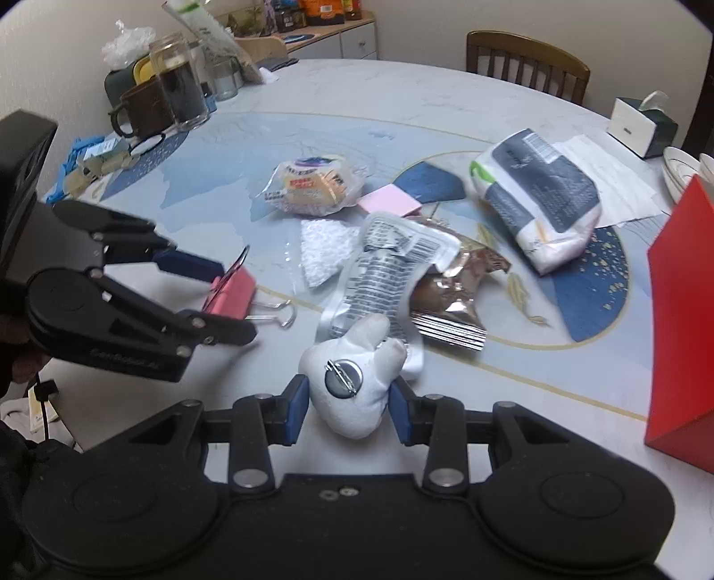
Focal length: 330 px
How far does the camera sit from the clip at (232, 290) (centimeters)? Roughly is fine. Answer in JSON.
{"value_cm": 21}
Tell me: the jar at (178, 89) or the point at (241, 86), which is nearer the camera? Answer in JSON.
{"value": "jar at (178, 89)"}
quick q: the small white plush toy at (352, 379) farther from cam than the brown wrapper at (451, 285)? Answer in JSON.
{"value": false}
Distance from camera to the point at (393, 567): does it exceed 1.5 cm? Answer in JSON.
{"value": true}
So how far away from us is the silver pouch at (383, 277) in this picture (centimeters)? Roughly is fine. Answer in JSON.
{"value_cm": 20}
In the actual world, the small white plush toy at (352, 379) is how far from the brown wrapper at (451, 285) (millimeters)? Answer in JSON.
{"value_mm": 92}
